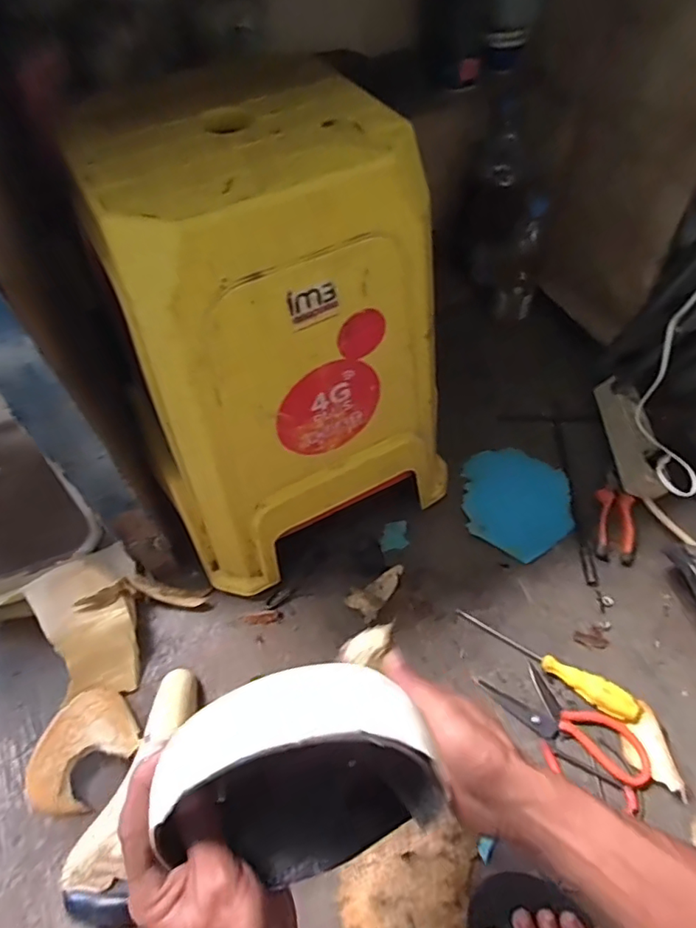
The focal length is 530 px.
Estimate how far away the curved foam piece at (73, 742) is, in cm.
58.9
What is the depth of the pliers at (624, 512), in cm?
73.9
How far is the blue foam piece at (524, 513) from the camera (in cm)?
76.5
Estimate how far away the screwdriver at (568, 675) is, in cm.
63.4
